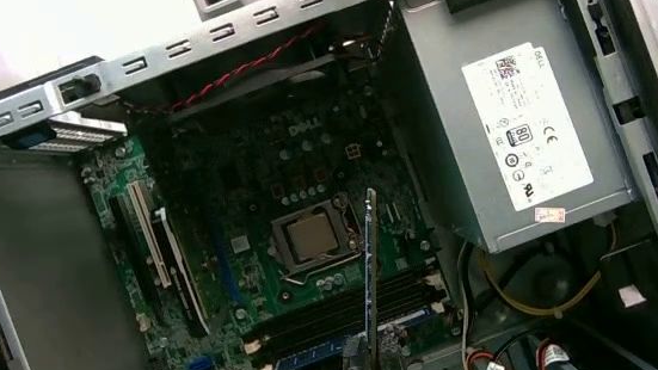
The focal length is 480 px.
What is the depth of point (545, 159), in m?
0.237
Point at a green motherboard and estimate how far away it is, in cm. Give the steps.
Position in the image: (250, 195)
Edges: (126, 285), (414, 192)
Apparent span = √((414 - 126)² + (285 - 192)²) = 303 px
True span ≈ 24.3 cm
Distance from the camera = focal length · true span / apparent span = 480 · 24.3 / 303 = 38.5 cm
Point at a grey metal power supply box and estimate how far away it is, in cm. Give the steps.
Position in the image: (523, 156)
Edges: (471, 8), (543, 233)
Apparent span = √((543 - 471)² + (233 - 8)²) = 236 px
True span ≈ 11.9 cm
Distance from the camera = focal length · true span / apparent span = 480 · 11.9 / 236 = 24.2 cm
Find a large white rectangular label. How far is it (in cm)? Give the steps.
Position in the image: (520, 105)
Edges: (500, 52), (555, 197)
Apparent span = √((555 - 500)² + (197 - 52)²) = 155 px
True span ≈ 7.8 cm
Distance from the camera = focal length · true span / apparent span = 480 · 7.8 / 155 = 24.2 cm
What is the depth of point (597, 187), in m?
0.236
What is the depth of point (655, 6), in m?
0.390
